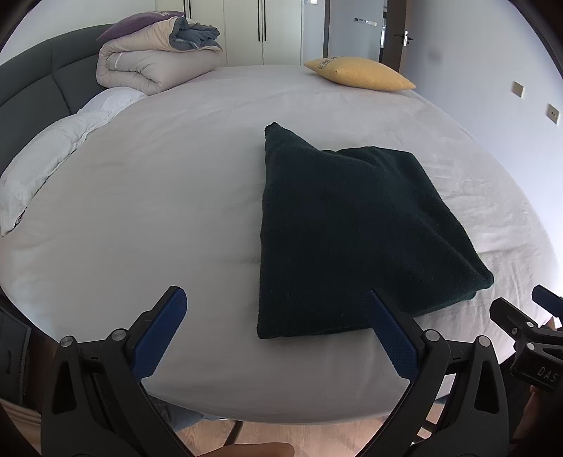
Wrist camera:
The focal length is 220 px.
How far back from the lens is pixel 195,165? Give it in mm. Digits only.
397
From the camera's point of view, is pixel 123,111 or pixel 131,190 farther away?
pixel 123,111
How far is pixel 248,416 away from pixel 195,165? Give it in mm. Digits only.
409
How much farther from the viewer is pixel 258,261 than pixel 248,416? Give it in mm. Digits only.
115
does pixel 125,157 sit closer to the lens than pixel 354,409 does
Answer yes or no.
No
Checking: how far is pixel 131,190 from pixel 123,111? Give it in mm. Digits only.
798
